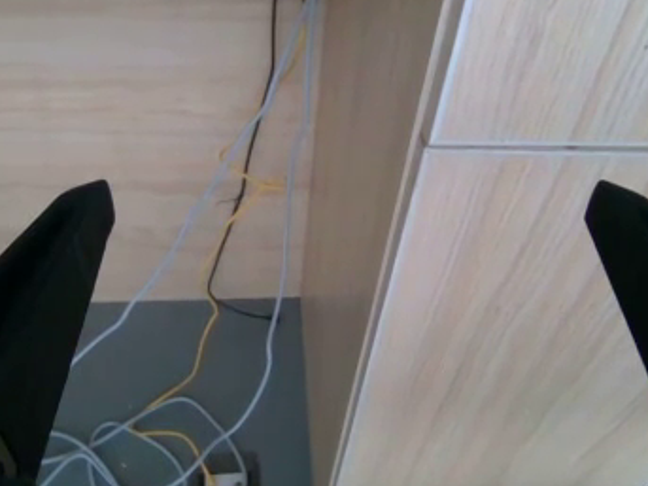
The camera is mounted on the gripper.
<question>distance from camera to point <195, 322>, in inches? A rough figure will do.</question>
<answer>About 49 in</answer>
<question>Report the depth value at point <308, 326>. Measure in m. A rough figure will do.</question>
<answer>About 1.10 m</answer>
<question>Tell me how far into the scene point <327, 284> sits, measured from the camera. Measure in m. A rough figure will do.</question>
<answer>About 0.83 m</answer>
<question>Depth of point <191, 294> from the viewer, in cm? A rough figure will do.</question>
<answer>About 128 cm</answer>
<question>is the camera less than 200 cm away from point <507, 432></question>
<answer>Yes</answer>
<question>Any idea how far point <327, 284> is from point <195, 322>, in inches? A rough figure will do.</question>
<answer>About 20 in</answer>
